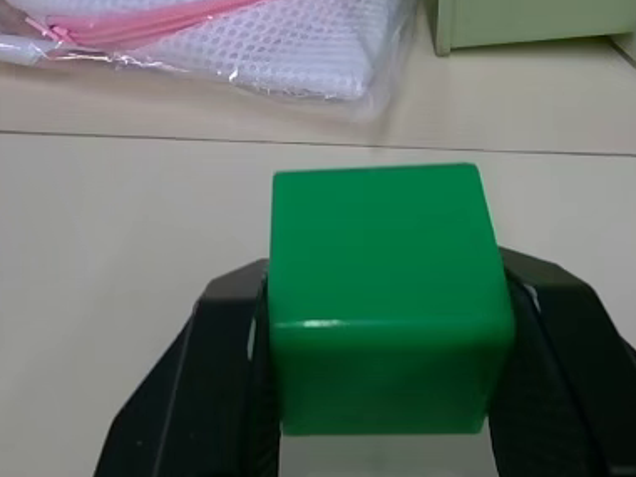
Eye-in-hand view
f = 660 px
Question: Estimate the depth separation of point x=447, y=64 relative to point x=556, y=392.
Answer: 18.2 centimetres.

Question: How far back from the lens is the dark green block at x=387, y=298?
Answer: 7.5 centimetres.

Question: For this image, determine the depth of point x=608, y=360.
Answer: 6.4 centimetres.

Question: I'm checking: point x=379, y=266 further than 20 centimetres from the camera?
Answer: No.

Question: distance from the dark green block at x=387, y=298 to point x=608, y=360?
Answer: 2.4 centimetres.

Question: How far is point x=434, y=394 from me, looking through this camera?
Answer: 8.1 centimetres.

Question: what depth is point x=345, y=350 at
Answer: 7.5 centimetres.

Question: Along the viewing direction, how far away is point x=248, y=282?
Answer: 8.0 centimetres.

